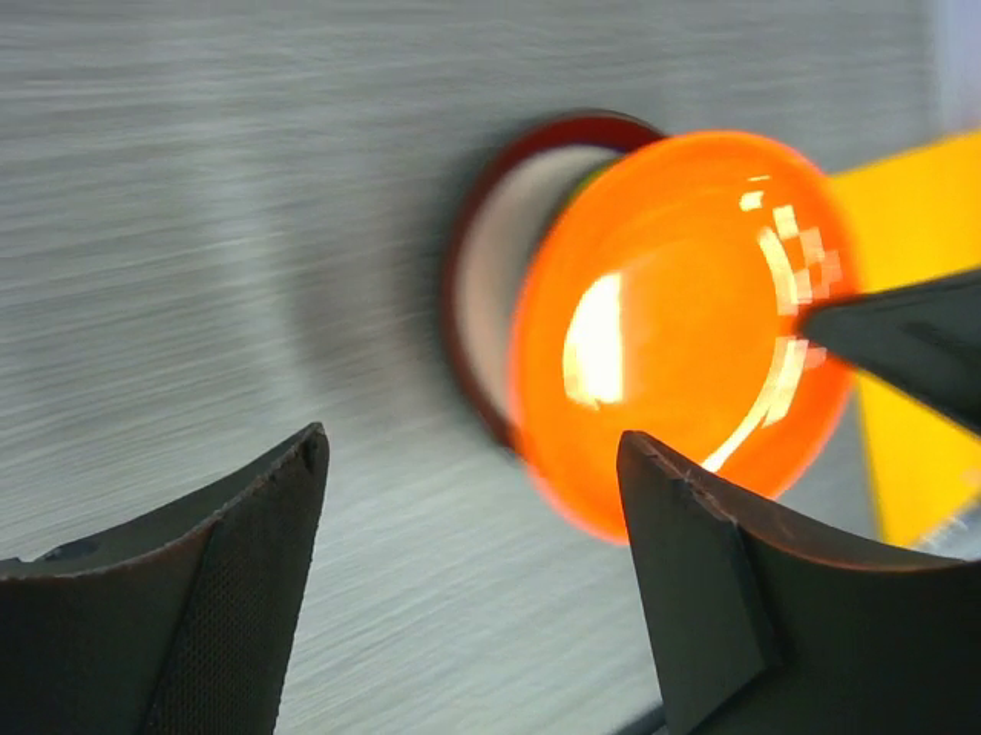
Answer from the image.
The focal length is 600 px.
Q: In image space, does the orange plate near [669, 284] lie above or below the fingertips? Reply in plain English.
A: In the image, the orange plate near [669, 284] is above the fingertips.
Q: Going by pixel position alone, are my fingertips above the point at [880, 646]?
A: Yes.
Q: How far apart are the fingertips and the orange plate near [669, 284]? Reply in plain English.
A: Estimated at 10.6 centimeters.
